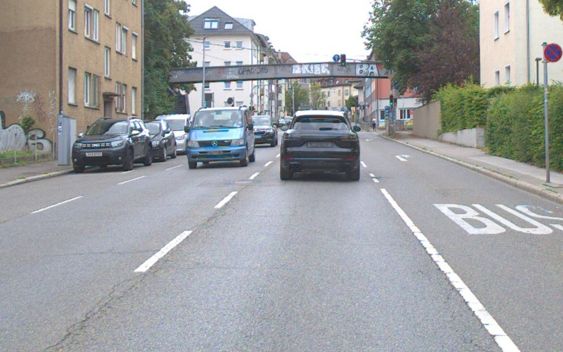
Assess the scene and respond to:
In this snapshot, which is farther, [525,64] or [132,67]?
[132,67]

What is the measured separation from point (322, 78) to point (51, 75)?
46007 millimetres

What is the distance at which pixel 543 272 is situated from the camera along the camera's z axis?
8410mm

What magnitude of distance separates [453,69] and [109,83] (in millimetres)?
21770

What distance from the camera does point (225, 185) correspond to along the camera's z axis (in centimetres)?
1967

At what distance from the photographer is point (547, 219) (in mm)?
12781

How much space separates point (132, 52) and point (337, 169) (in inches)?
1097

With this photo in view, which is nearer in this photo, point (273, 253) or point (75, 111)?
point (273, 253)

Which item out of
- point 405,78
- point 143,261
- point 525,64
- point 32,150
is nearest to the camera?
point 143,261

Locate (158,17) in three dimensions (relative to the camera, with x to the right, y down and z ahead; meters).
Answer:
(-8.58, -10.54, 59.06)

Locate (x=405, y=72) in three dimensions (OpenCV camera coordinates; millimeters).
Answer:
(8594, -6801, 57433)

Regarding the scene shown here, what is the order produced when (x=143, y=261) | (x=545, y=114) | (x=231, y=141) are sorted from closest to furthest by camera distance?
(x=143, y=261) < (x=545, y=114) < (x=231, y=141)

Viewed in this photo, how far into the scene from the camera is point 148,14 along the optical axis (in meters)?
51.6

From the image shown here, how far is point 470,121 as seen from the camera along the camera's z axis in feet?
125

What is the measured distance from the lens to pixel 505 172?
21.5 metres

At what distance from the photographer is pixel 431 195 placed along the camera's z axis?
16834 millimetres

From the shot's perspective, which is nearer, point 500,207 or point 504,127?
point 500,207

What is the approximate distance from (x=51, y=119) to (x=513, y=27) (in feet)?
69.3

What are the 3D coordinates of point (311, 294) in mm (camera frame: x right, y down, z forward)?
(265, 963, 7261)

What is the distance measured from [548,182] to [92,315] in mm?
13436

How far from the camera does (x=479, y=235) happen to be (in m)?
10.9

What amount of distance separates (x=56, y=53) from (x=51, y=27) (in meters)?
0.96

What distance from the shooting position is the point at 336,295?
719 centimetres
